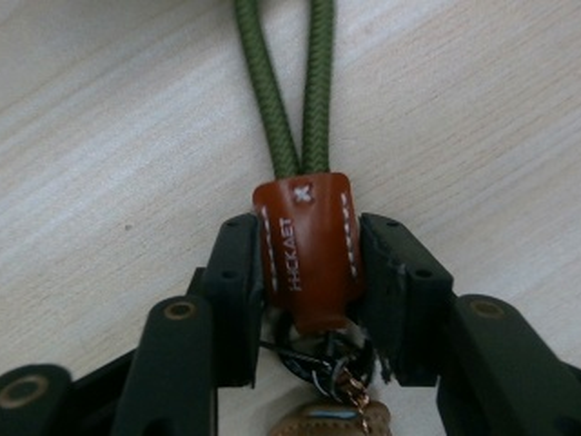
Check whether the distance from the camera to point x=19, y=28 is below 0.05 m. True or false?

false

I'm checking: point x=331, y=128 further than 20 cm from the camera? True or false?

false

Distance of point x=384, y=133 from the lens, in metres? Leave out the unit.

0.114

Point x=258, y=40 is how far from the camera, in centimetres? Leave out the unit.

10.6

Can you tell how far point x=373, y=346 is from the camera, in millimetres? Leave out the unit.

92

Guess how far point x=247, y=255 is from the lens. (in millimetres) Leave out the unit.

76

